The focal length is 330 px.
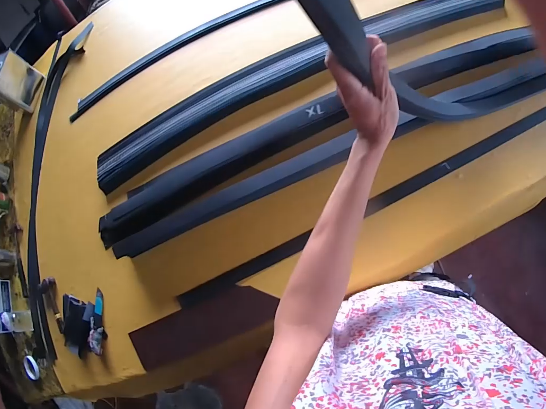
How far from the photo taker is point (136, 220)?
2.248 ft

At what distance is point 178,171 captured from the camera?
0.693 metres

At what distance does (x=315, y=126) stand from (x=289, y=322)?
0.411 metres

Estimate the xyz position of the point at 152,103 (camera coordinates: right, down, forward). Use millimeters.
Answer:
(-341, -258, 816)

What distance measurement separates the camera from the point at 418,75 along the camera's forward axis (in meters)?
0.569

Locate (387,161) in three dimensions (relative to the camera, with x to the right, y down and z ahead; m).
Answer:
(0.214, -0.081, 0.579)

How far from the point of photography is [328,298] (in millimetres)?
373

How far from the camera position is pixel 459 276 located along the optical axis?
4.179 feet

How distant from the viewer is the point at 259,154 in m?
0.651

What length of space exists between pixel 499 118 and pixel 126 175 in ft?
2.868

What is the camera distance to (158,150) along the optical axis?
743 millimetres

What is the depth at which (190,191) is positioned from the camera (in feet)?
2.177

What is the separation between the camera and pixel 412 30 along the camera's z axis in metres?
0.607

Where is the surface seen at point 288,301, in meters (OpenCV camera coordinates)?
(0.014, 0.113, 0.371)
